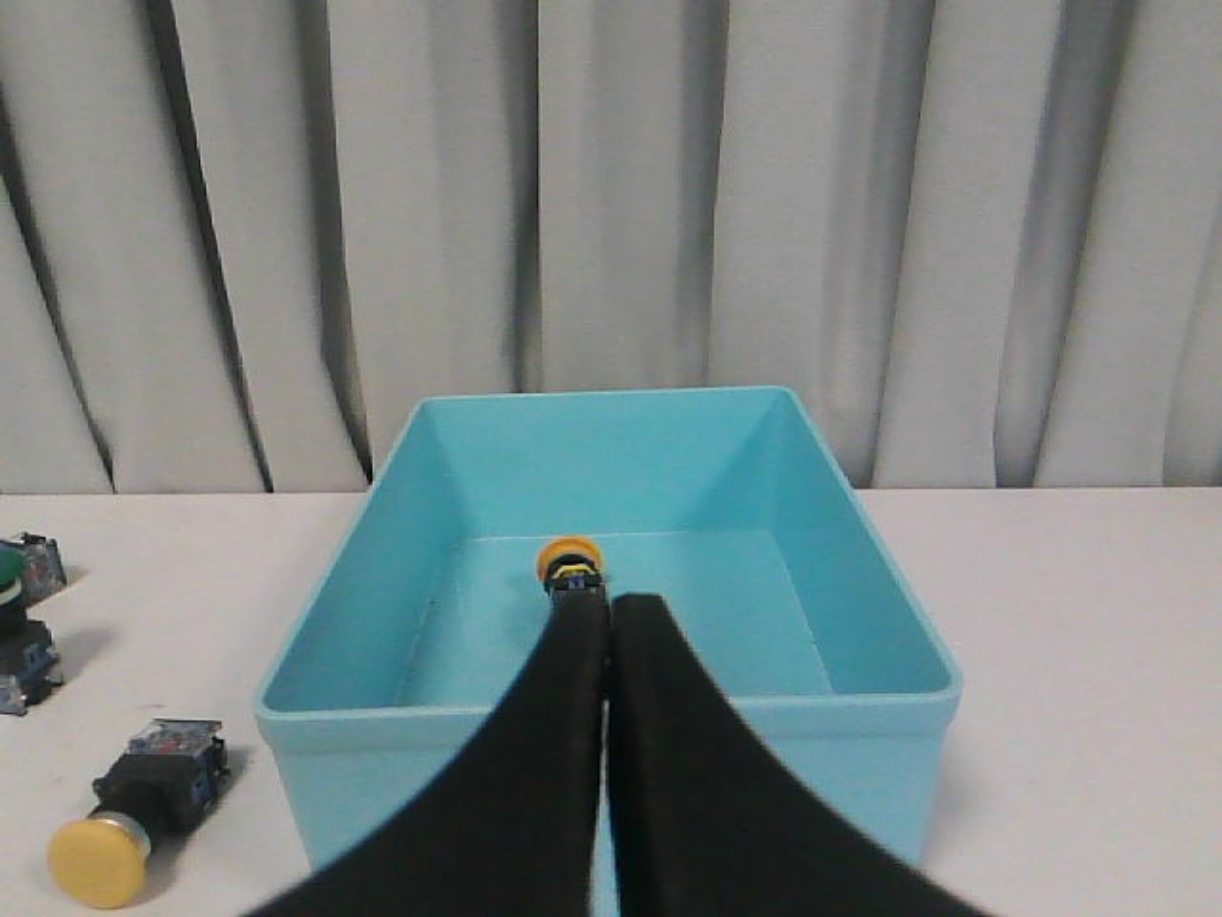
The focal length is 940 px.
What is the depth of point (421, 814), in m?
0.068
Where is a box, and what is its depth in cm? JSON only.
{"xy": [718, 505], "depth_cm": 61.9}
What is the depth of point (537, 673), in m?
0.091
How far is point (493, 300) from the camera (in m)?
0.625
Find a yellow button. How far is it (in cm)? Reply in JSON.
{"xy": [96, 860], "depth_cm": 35.9}
